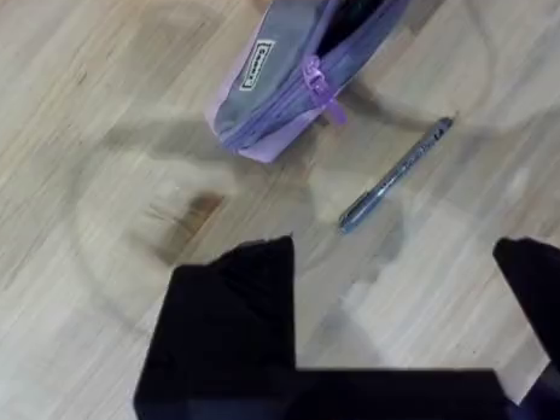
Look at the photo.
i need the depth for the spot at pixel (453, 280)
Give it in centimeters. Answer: 41.5
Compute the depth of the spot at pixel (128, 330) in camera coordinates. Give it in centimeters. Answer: 37.5
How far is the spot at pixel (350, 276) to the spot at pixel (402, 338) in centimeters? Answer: 8.0
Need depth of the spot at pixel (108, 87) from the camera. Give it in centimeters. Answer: 36.1
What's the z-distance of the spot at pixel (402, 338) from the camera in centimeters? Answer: 41.1
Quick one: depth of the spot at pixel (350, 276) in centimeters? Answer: 40.0
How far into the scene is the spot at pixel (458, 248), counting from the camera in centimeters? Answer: 41.4
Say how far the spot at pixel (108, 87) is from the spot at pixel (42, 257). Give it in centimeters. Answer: 14.7
